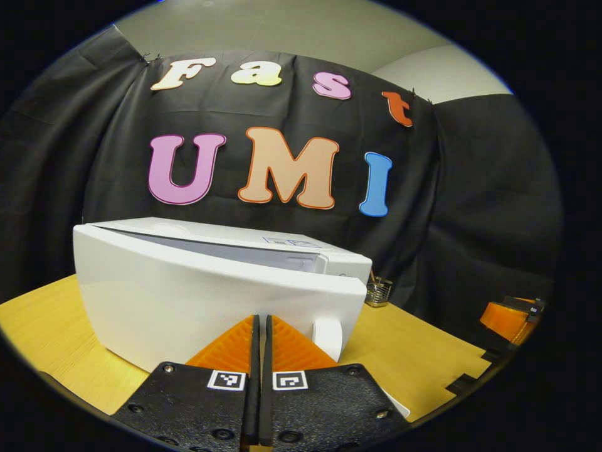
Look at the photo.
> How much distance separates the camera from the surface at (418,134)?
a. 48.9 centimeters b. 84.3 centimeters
b
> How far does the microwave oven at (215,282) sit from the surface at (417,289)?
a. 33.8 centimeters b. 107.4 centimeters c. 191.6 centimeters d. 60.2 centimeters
b
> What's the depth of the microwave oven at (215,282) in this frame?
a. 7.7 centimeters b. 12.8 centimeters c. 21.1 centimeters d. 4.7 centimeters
b
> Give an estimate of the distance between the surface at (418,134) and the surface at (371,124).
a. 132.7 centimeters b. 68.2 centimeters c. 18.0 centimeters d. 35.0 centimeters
d
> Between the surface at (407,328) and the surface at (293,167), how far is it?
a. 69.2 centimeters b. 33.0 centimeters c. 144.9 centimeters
a
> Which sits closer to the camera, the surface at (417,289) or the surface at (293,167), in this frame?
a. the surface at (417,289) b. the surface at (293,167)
b
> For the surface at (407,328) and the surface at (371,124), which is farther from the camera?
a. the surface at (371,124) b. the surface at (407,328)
a
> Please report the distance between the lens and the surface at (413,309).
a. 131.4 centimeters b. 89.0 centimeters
b
